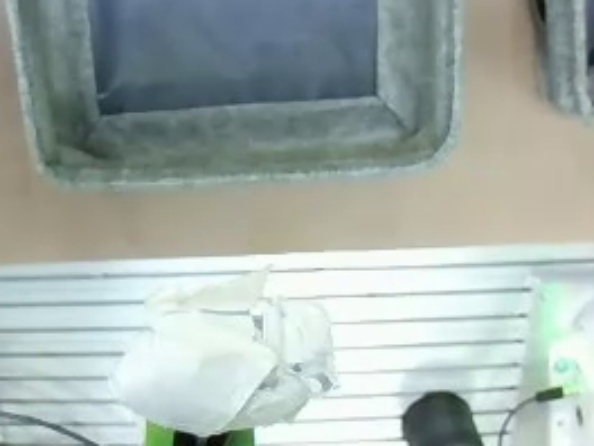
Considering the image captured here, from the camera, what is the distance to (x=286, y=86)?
23.29 inches

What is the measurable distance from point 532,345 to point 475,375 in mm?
70

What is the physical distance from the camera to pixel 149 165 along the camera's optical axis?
1.860ft

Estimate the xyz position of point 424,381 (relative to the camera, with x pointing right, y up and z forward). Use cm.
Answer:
(14.1, -17.0, 87.5)

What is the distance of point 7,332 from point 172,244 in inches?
11.23

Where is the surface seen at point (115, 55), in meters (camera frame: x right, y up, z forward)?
(-0.128, 0.122, 0.572)

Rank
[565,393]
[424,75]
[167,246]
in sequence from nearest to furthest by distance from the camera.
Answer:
[424,75], [167,246], [565,393]

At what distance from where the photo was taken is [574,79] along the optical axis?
53.7cm

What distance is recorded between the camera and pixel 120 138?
59.0 centimetres

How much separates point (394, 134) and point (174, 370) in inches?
19.10

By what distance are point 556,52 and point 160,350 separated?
495 millimetres

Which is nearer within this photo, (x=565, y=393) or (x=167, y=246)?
(x=167, y=246)

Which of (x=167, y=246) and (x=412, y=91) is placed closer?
(x=412, y=91)

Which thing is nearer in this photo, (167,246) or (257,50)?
(257,50)

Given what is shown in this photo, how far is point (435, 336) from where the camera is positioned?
33.65 inches

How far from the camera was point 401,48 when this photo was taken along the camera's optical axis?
0.579m

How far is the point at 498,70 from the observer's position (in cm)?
60.6

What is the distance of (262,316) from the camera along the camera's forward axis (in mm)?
140

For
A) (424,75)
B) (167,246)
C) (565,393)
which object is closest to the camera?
(424,75)

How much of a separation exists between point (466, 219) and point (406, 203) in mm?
53

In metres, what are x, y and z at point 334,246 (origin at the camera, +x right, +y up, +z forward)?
(0.030, -0.018, 0.647)

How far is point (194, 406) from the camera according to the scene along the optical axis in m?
0.132

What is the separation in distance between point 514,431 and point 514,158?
397 mm
